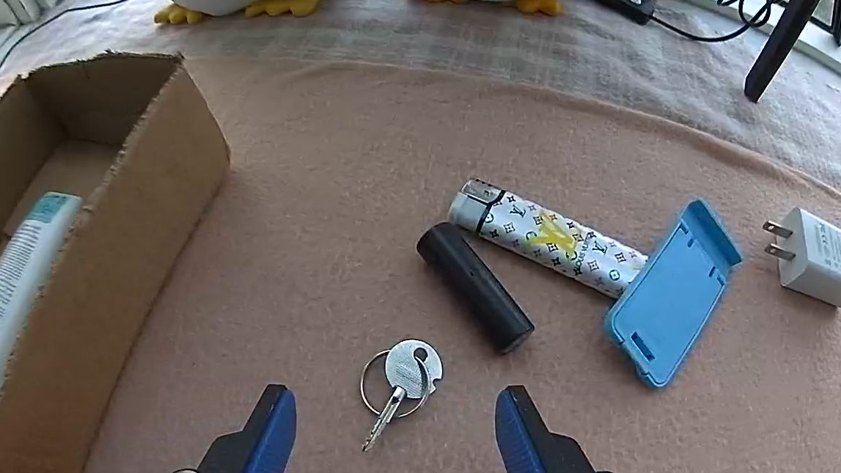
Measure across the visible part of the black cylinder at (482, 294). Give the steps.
Physical size ≈ 5.3 cm
Edges: (430, 228), (521, 342)
Size in pixels = √((521 − 430)² + (342 − 228)²) = 146 px
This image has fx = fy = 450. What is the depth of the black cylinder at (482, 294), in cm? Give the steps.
Depth = focal length × physical size ÷ size in pixels = 450 × 5.3 ÷ 146 = 16.3 cm
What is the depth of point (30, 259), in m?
0.166
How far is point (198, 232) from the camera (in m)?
0.196
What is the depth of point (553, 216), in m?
0.170
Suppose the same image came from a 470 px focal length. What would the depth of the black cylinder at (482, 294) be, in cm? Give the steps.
Depth = focal length × physical size ÷ size in pixels = 470 × 5.3 ÷ 146 = 17.1 cm
